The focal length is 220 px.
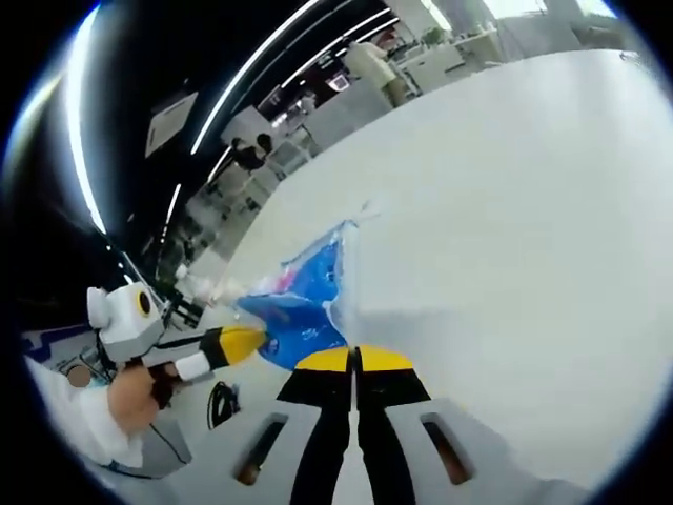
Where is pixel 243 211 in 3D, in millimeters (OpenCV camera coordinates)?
(-2517, -807, 4838)

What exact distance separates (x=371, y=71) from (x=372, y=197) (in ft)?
8.02

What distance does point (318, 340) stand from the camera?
0.465ft

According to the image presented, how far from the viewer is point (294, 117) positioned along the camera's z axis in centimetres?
313.3

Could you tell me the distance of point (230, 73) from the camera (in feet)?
8.92

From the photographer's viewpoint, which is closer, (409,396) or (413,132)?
(409,396)

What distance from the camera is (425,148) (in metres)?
0.39

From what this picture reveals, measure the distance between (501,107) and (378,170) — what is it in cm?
31.1

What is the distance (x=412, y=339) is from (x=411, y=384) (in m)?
0.13

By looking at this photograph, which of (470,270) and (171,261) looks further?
(171,261)

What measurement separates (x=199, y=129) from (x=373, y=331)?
17.259 ft

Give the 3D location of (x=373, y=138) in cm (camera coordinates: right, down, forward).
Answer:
(7.7, -33.2, 62.7)

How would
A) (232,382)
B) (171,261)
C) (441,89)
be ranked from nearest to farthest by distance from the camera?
(232,382)
(441,89)
(171,261)

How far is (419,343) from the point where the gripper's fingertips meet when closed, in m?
0.08

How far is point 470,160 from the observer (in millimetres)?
282

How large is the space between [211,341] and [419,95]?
3.07 meters

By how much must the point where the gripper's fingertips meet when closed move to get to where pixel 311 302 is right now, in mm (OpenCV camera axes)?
(-35, -19, 10)

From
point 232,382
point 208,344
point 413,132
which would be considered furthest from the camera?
point 413,132

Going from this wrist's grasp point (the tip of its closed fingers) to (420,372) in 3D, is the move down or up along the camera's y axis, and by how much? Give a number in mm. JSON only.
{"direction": "down", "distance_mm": 53}

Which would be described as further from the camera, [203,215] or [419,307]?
[203,215]

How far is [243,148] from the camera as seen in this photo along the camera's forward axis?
126.12 inches

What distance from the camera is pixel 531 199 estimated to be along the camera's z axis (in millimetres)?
178

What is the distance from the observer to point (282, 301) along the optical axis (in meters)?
0.16

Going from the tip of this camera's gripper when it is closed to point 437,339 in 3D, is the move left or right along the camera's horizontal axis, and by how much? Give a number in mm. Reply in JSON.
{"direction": "right", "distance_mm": 66}

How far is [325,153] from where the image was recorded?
91.3 cm

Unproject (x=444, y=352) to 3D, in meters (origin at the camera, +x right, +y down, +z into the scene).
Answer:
(0.080, 0.090, 0.158)

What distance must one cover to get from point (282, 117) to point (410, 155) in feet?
11.66
